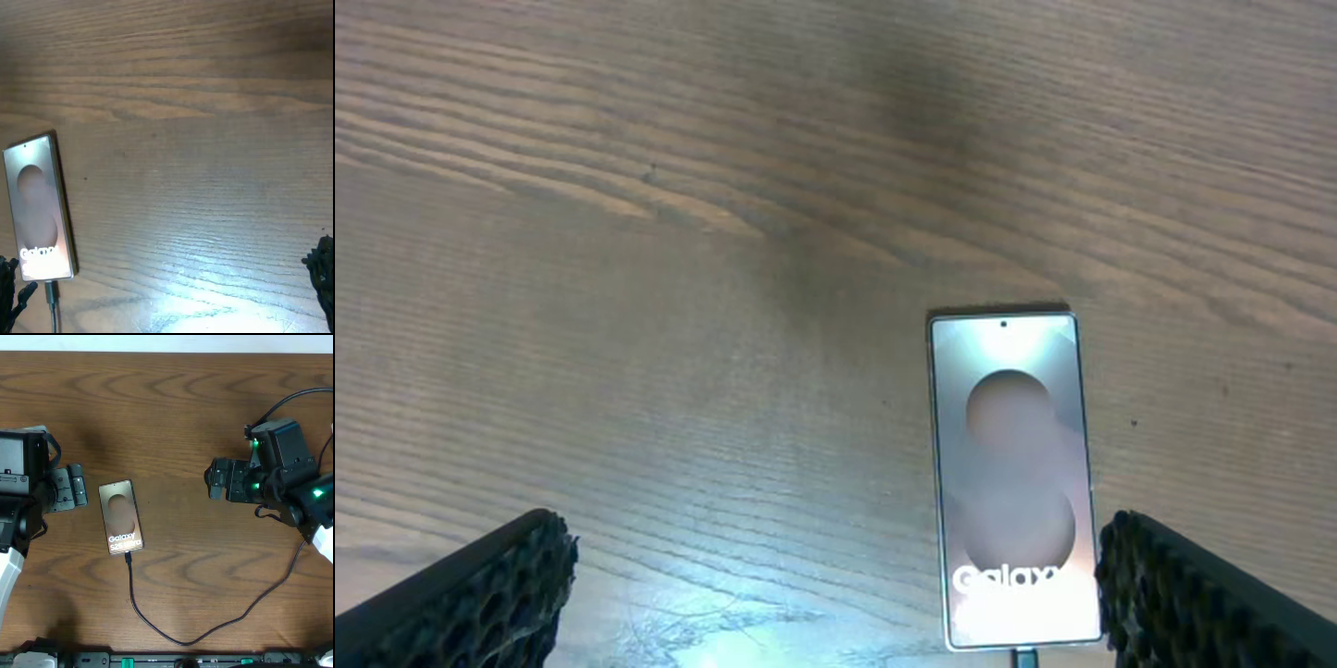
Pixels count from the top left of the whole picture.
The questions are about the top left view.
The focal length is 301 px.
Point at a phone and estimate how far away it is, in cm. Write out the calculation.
Location: (39, 208)
Edge pixels: (28, 138), (50, 280)
Size in pixels = √((50 - 28)² + (280 - 138)²) = 144 px
Physical size ≈ 16.4 cm
Depth = focal length × physical size / size in pixels = 301 × 16.4 / 144 = 34.3 cm
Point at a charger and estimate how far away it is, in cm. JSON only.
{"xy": [53, 305], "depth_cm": 34.0}
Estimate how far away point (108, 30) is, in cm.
32.8
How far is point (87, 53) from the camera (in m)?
0.336
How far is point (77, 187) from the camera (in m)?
0.336
